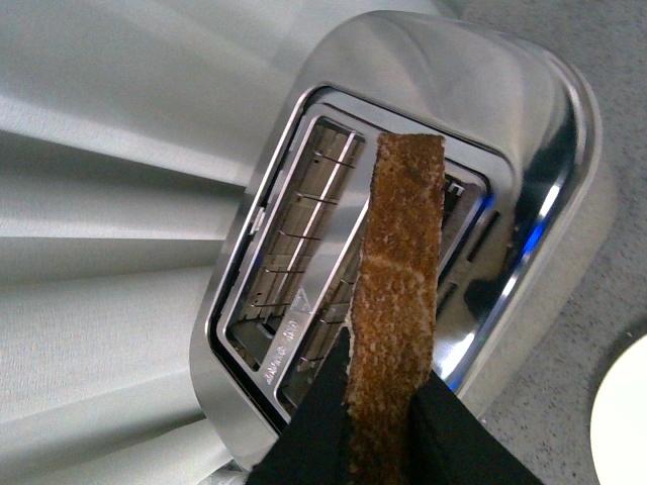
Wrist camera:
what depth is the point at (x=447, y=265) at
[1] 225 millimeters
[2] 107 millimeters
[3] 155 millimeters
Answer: 3
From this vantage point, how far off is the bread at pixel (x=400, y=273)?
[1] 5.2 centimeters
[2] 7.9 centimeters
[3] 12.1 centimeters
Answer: 2
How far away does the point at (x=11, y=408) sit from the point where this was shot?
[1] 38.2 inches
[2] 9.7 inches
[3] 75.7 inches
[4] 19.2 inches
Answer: 2
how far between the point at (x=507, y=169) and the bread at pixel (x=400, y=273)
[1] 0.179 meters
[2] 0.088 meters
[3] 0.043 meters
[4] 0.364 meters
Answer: 2
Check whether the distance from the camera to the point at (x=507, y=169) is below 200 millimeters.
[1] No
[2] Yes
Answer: 2
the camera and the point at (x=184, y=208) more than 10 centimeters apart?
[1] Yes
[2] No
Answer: 1
